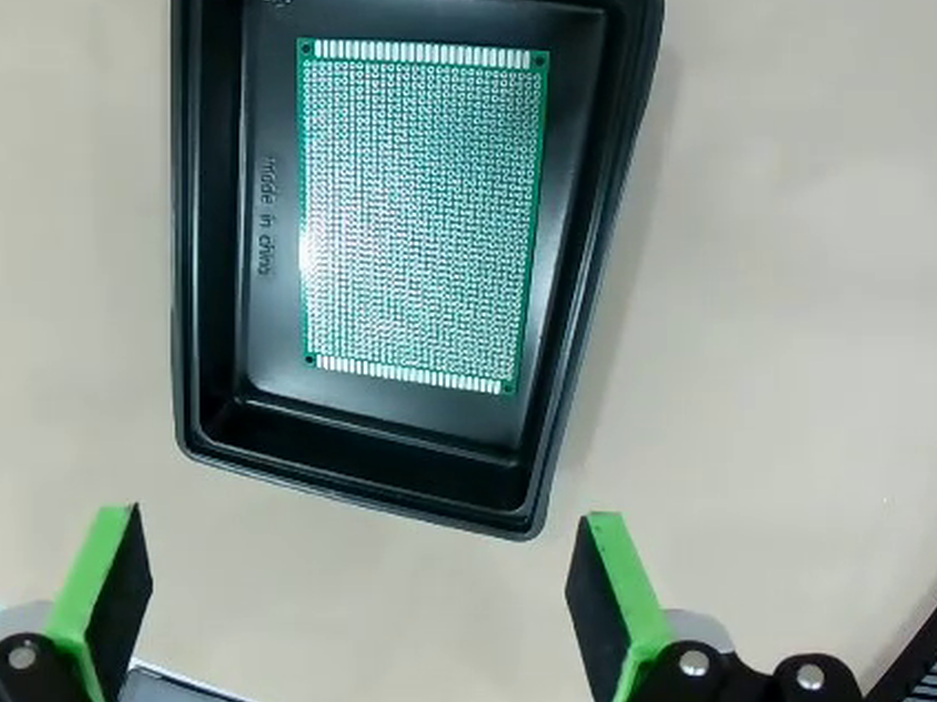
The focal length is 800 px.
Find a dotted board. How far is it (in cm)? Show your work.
Pixel: (419, 131)
Endpoints: (301, 206), (535, 223)
Apparent size = sqrt((535 - 301)^2 + (223 - 206)^2) = 235 px
True size ≈ 7.9 cm
Depth = focal length * true size / apparent size = 800 * 7.9 / 235 = 26.9 cm
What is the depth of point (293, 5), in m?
0.24
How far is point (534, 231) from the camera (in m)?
0.25
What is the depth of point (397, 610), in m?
0.34
